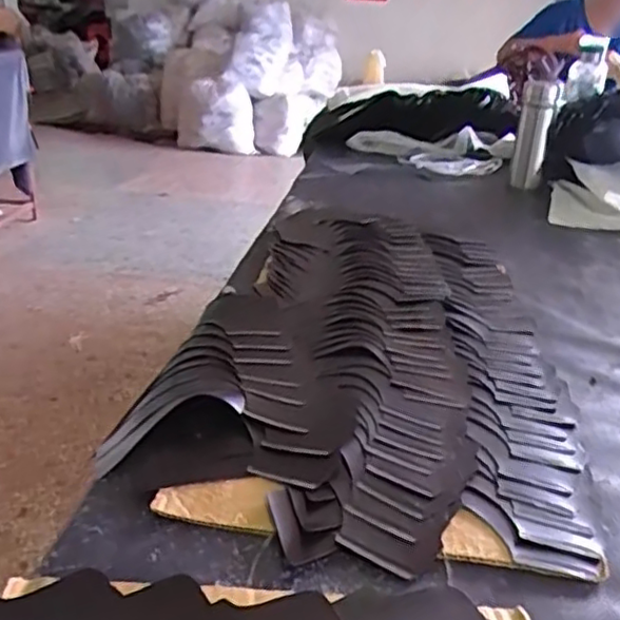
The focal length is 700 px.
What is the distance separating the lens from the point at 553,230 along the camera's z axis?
1090 millimetres

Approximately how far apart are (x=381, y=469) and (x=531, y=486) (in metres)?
0.104

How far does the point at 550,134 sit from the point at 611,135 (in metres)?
0.099

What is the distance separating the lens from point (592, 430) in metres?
0.564

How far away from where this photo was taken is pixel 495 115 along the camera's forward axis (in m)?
1.558

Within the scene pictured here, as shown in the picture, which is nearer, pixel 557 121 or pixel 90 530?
pixel 90 530

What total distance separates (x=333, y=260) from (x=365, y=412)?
352mm

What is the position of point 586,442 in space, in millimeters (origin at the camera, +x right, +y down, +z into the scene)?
(217, 104, 546)

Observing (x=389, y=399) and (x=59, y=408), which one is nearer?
(x=389, y=399)

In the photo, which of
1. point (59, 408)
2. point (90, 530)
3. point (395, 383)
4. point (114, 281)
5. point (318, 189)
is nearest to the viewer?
point (90, 530)

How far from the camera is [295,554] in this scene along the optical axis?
16.12 inches

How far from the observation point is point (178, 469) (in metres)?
0.468

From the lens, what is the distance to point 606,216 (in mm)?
1110

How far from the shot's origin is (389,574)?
1.324 feet

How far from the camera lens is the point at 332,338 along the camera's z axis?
66.4cm

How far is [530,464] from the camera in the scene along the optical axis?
0.503 metres

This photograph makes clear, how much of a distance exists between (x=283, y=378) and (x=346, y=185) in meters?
0.686

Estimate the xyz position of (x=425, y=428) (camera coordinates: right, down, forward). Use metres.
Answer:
(0.088, 0.091, 0.532)

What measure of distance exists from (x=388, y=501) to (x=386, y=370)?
0.575 feet

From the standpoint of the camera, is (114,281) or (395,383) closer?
(395,383)

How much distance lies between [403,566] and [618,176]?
39.79 inches

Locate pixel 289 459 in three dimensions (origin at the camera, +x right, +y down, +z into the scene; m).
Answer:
(-0.014, 0.104, 0.487)

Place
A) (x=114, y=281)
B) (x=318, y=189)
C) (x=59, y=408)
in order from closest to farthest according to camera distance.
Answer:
(x=318, y=189) → (x=59, y=408) → (x=114, y=281)
